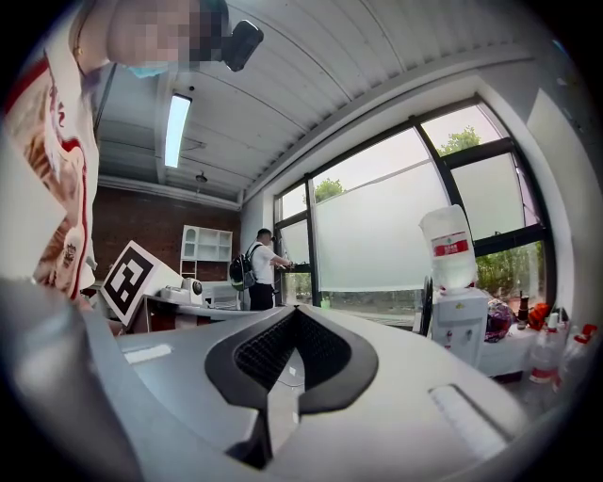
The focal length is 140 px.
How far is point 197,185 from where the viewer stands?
256.7 cm

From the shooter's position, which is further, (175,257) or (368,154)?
(175,257)

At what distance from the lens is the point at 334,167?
190.0 cm

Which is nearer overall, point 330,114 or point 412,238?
point 412,238

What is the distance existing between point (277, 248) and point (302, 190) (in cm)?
111.7

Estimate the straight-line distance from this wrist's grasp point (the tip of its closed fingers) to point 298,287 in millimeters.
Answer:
2297

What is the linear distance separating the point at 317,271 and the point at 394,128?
6.670 feet

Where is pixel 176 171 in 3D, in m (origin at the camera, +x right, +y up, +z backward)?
(-2.301, 1.215, -2.004)

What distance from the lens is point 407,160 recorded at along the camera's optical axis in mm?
1198

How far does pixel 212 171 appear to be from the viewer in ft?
7.38

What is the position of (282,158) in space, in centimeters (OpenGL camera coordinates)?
(-29.7, 124.7, -208.1)

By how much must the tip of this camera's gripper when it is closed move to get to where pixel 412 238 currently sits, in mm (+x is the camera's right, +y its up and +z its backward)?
(1057, 40, -1041)

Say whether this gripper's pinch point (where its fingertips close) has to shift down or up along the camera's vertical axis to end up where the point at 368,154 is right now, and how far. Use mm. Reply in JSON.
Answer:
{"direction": "up", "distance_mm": 1080}

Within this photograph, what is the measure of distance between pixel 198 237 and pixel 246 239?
0.95 metres

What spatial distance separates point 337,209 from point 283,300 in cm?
179.8

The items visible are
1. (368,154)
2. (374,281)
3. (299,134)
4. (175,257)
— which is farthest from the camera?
(175,257)

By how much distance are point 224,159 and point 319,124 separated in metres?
1.58

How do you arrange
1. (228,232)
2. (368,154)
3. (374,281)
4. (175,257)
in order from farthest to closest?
(228,232) → (175,257) → (368,154) → (374,281)

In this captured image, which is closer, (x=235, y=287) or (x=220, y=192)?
(x=235, y=287)

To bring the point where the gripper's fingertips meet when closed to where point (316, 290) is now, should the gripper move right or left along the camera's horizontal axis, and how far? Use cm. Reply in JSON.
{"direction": "right", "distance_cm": 20.4}

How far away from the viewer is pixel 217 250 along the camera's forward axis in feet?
8.44

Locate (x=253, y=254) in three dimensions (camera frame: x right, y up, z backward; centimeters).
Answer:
(-57.9, -21.5, -170.0)

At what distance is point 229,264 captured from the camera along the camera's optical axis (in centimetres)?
276.7

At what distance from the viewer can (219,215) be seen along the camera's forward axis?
2.83 metres

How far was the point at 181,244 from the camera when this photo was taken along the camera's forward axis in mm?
2196

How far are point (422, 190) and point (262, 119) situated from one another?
1.97 metres

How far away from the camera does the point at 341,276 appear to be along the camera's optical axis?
1.67 meters
